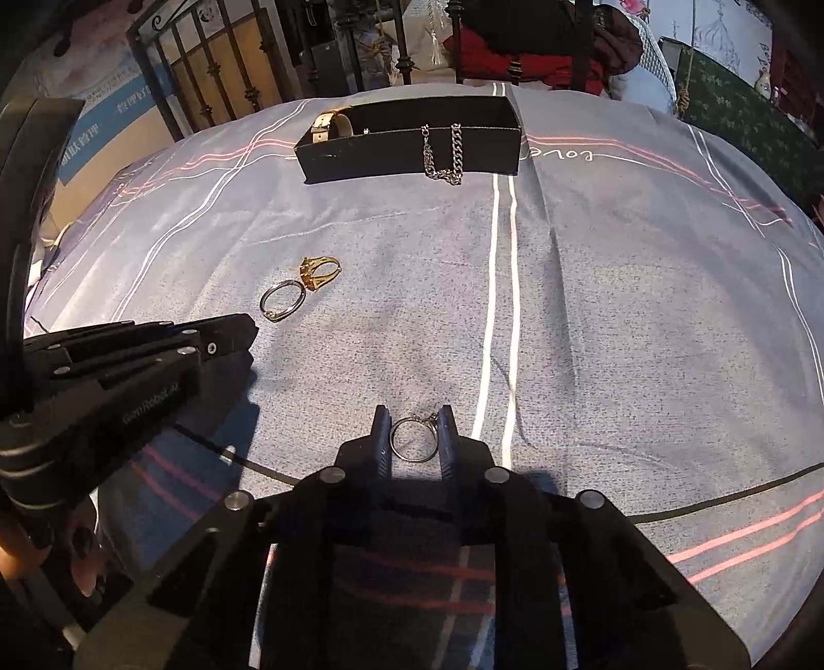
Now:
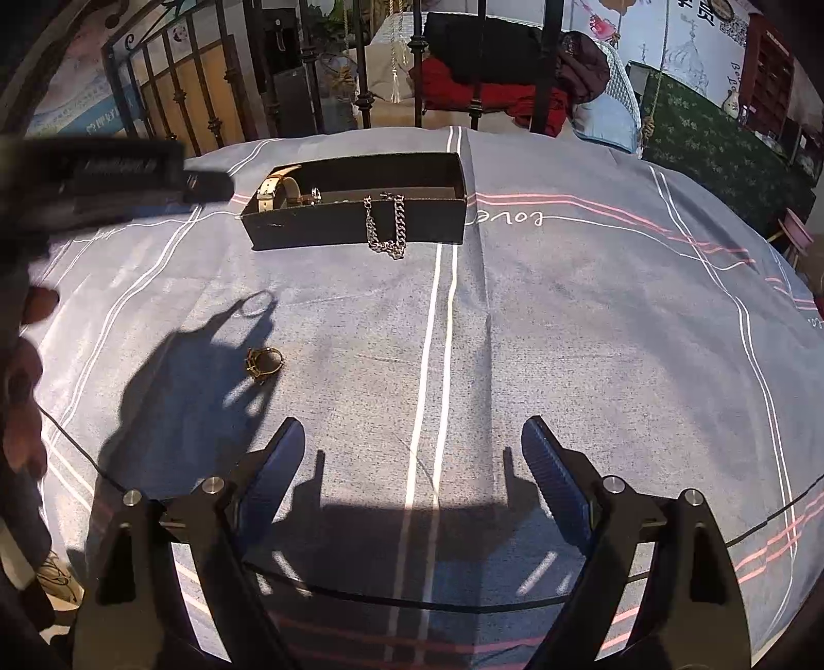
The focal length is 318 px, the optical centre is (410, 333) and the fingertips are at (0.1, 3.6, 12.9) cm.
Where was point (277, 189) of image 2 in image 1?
[331, 126]
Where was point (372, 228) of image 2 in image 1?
[429, 155]
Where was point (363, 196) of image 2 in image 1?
[419, 126]
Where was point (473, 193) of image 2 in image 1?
[524, 133]
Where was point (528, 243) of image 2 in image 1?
[581, 175]
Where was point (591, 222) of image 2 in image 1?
[638, 162]
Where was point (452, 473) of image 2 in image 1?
[529, 371]
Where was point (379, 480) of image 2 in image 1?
[450, 378]
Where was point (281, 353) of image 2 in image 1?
[340, 260]
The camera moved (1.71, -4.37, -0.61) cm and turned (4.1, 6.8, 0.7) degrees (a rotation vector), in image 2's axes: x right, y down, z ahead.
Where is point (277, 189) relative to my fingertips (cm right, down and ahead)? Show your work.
Same point in image 1: (331, 126)
Lens distortion: too large to triangulate
Estimated depth ≈ 24.9 cm
Right of the camera ≈ -12.1 cm
Down from the camera ≈ -13.0 cm
Offset = (right, down, depth) - fingertips = (-12.1, -13.0, 24.9) - (0.1, 3.6, 12.9) = (-12.2, -16.6, 12.0) cm
Between the fingers? no
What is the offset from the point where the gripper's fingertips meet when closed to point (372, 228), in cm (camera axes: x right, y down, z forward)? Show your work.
Same point in image 1: (429, 155)
Lens distortion: too large to triangulate
Estimated depth ≈ 25.1 cm
Right of the camera ≈ -3.2 cm
Down from the camera ≈ -8.7 cm
Offset = (right, down, depth) - fingertips = (-3.2, -8.7, 25.1) - (0.1, 3.6, 12.9) = (-3.3, -12.3, 12.2) cm
Between the fingers? no
